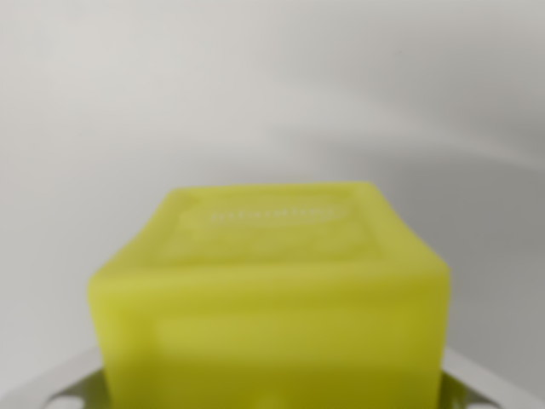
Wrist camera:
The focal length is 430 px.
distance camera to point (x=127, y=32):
21.5 centimeters
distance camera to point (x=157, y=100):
22.3 centimeters
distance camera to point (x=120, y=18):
21.3 centimeters
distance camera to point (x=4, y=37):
21.7 centimeters
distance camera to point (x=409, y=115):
22.1 centimeters
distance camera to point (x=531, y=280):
24.4 centimeters
